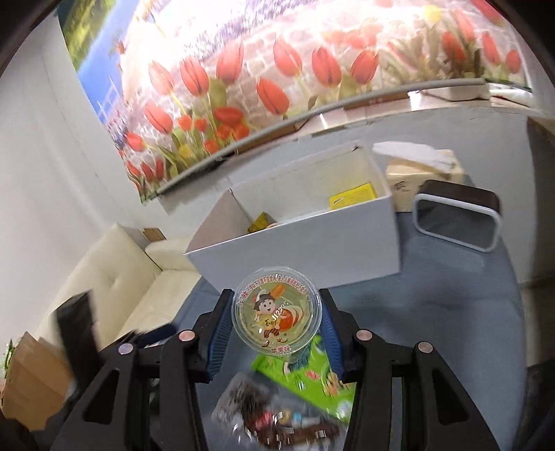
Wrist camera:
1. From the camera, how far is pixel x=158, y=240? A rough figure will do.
122cm
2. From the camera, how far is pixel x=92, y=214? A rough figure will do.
101cm
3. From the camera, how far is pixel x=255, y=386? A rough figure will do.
21cm
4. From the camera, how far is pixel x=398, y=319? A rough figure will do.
20cm
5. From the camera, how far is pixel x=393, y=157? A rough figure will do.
28cm
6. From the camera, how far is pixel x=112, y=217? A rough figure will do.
113cm
